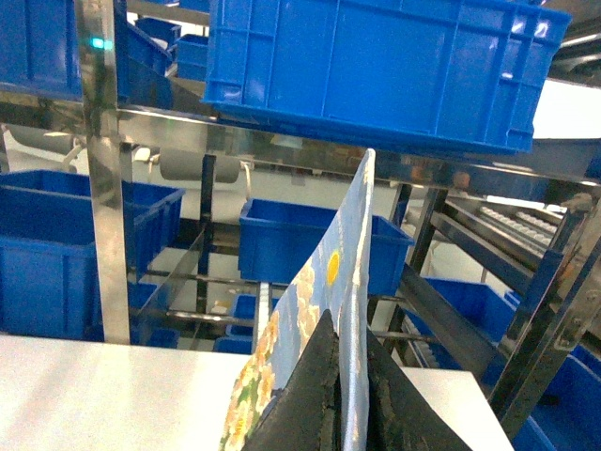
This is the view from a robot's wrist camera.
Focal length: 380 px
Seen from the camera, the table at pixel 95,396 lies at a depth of forty-nine centimetres.
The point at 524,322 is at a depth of sixty-four centimetres.
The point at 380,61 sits forty-three centimetres from the camera.
